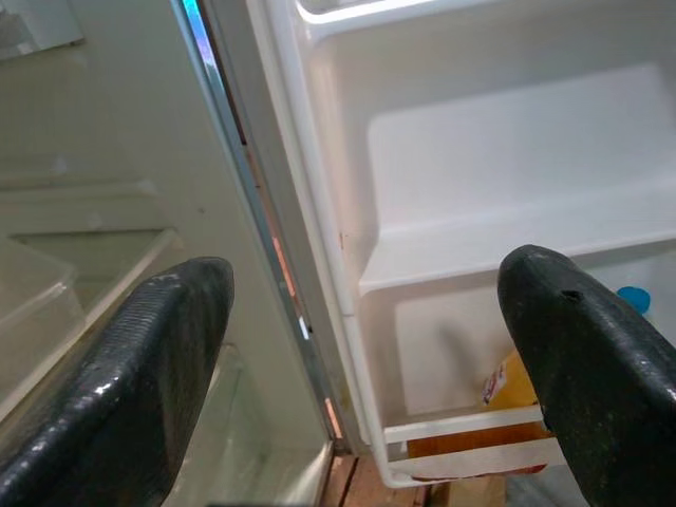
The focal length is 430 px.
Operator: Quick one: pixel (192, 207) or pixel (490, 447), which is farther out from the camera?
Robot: Pixel (490, 447).
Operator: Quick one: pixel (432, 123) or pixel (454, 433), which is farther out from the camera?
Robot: Pixel (454, 433).
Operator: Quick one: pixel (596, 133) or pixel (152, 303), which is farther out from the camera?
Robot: Pixel (596, 133).
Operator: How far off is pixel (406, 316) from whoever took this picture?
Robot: 49.3 centimeters.
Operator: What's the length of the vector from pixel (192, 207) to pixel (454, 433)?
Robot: 38.1 centimeters.
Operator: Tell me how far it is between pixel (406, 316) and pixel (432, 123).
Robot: 22.7 centimeters.
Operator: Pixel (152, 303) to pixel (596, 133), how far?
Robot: 39.5 centimeters.
